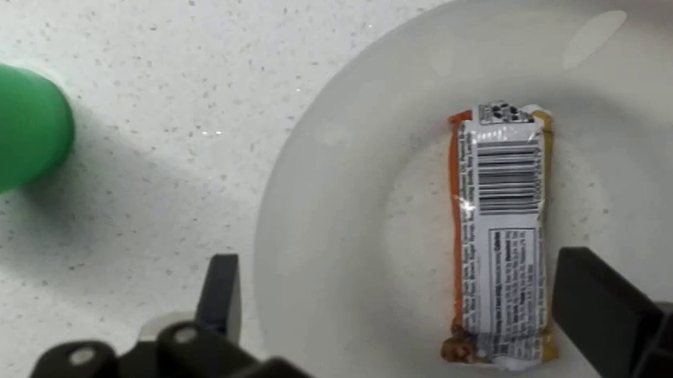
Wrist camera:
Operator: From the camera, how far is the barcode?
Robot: Around 0.258 meters
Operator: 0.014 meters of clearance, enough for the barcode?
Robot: No
